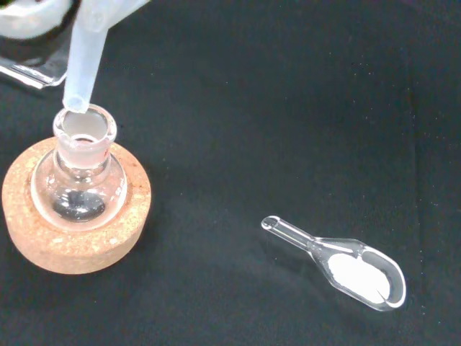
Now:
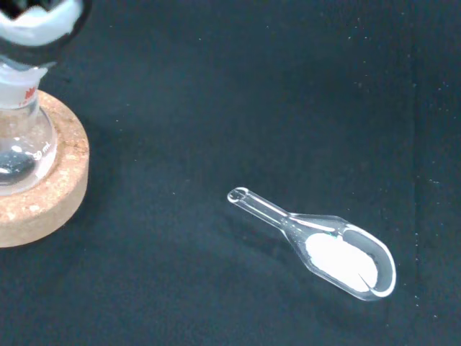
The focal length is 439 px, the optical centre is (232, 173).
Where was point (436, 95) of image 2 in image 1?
[433, 124]
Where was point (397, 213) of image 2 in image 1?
[404, 233]
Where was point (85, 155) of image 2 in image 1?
[148, 194]
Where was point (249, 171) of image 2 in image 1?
[276, 199]
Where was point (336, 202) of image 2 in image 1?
[352, 225]
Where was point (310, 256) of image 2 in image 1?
[332, 274]
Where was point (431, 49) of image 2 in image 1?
[428, 81]
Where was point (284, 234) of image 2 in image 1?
[311, 255]
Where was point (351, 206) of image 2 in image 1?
[364, 228]
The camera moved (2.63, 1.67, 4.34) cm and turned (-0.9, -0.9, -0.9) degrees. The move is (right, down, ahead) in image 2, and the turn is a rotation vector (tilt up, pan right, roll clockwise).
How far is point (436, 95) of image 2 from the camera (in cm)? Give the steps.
In image 1: (433, 124)
Lens distortion: small
Without the rotation = (433, 124) rotated by (0.9, 0.9, 0.9) degrees = (443, 120)
Shift in y = 120 − 95 = 25 px
Pixels from centre = 120 − 173 = -53 px
Depth = (focal length × move down − pixels from centre × move ahead) ÷ shift = (439 × 1.67 − (-53) × 4.34) ÷ 25 = (733.13 − (-230.02)) ÷ 25 = 963.15 ÷ 25 = 38.5 cm
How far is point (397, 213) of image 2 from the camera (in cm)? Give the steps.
In image 1: (404, 233)
Lens distortion: small
Without the rotation = (404, 233) rotated by (0.9, 0.9, 0.9) degrees = (411, 229)
Shift in y = 229 − 213 = 16 px
Pixels from centre = 229 − 173 = 56 px
Depth = (focal length × move down − pixels from centre × move ahead) ÷ shift = (439 × 1.67 − 56 × 4.34) ÷ 16 = (733.13 − 243.04) ÷ 16 = 490.09 ÷ 16 = 30.6 cm
